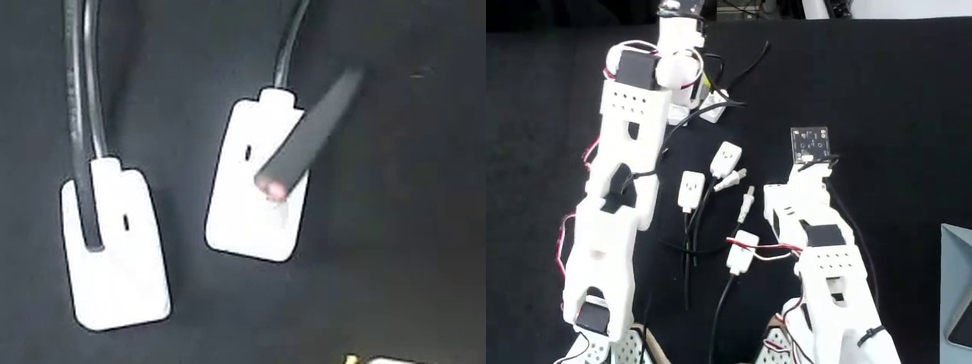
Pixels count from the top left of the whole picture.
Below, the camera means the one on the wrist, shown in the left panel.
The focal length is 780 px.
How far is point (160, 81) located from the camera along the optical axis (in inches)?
10.85

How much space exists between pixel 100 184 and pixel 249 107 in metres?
0.05

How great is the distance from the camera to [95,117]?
0.27m

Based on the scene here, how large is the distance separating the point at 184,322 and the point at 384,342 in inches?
2.65

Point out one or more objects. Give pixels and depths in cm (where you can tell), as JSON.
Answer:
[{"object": "white outlet socket", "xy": [119, 248], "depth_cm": 24.0}, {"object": "black cord", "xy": [75, 16]}]

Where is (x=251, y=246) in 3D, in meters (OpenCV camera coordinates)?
(0.003, 0.021, 0.250)

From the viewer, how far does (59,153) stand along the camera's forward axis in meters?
0.27

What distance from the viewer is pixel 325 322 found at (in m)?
0.26

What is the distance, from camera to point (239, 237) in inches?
9.73

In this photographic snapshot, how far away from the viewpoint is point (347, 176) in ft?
0.89

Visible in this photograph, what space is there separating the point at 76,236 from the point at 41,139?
0.147ft

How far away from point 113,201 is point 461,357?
0.414 ft

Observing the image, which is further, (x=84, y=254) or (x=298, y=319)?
(x=298, y=319)

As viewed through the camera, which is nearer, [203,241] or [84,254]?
[84,254]

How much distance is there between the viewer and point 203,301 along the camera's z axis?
262mm

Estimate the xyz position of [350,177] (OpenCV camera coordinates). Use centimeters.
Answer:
(3.7, -0.1, 27.1)

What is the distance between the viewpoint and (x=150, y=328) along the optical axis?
0.26 m
